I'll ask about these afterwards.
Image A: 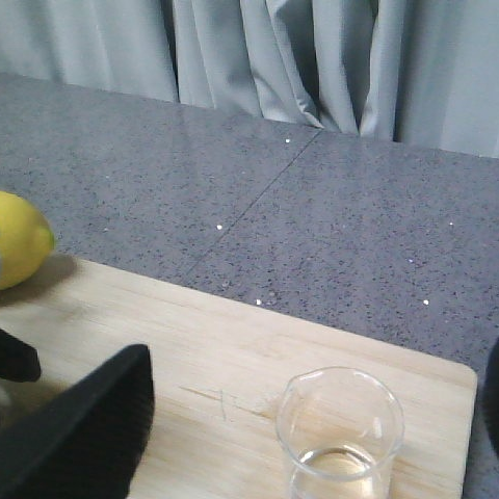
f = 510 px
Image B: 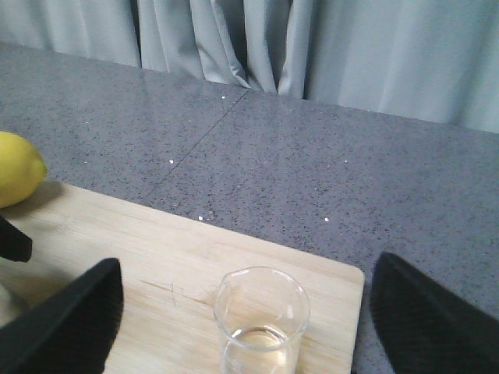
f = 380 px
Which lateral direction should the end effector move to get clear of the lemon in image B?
right
